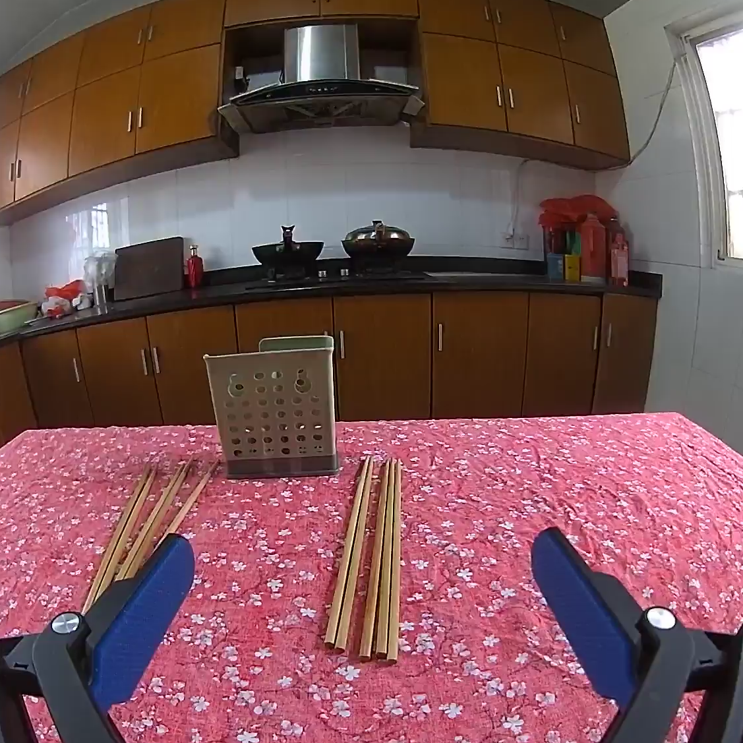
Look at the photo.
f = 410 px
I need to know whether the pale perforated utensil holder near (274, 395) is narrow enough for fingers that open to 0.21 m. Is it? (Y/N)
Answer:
Y
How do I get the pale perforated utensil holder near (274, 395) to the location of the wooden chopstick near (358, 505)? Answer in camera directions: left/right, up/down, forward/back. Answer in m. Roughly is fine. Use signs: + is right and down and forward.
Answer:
+0.09, +0.11, -0.03
